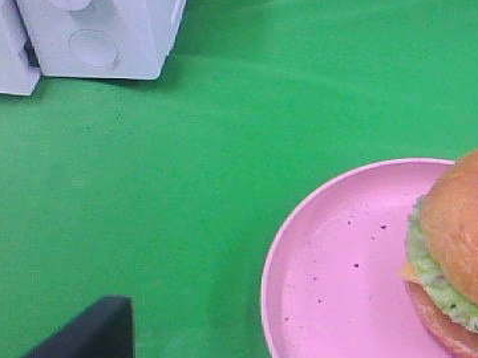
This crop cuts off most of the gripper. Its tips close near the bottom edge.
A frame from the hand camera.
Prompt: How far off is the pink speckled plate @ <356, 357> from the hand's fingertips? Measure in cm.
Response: About 28.0 centimeters

